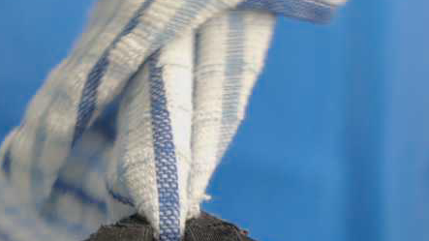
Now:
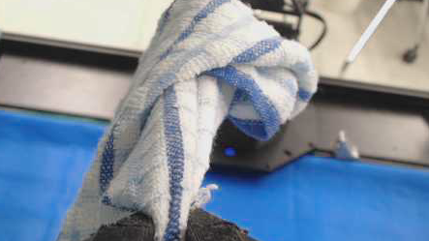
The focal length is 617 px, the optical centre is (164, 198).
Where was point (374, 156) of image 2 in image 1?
out of view
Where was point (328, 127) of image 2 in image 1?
out of view
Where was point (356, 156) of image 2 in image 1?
out of view
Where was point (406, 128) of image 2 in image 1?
out of view
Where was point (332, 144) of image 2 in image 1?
out of view
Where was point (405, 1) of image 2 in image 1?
out of view
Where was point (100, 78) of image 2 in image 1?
out of view
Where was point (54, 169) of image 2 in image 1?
out of view
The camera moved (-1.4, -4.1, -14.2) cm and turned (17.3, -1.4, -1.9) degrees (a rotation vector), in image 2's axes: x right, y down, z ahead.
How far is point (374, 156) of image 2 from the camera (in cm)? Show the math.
Same point in image 1: out of view, so can't triangulate
Depth ≈ 64.9 cm
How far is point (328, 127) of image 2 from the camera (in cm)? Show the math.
Same point in image 1: out of view, so can't triangulate
Depth ≈ 67.4 cm
